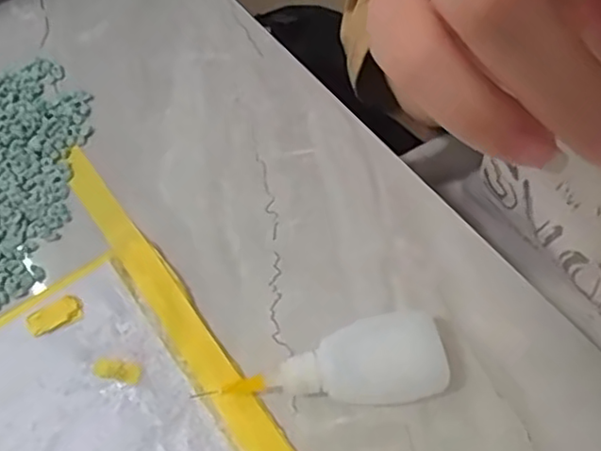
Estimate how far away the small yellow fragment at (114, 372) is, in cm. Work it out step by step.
Opposite edges: (93, 364), (141, 376)
Actual size ≈ 2.1 cm
Size in pixels = √((141 − 93)² + (376 − 364)²) = 49 px
Focal length ≈ 640 px
Depth = focal length × actual size ÷ size in pixels = 640 × 2.1 ÷ 49 = 27.4 cm
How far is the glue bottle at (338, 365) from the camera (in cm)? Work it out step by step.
Opposite edges: (193, 396), (444, 347)
Actual size ≈ 10.8 cm
Size in pixels = √((444 − 193)² + (396 − 347)²) = 256 px
Depth = focal length × actual size ÷ size in pixels = 640 × 10.8 ÷ 256 = 27.0 cm
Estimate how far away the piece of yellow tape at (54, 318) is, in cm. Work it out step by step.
Opposite edges: (27, 329), (81, 302)
Actual size ≈ 2.7 cm
Size in pixels = √((81 − 27)² + (329 − 302)²) = 60 px
Depth = focal length × actual size ÷ size in pixels = 640 × 2.7 ÷ 60 = 28.8 cm
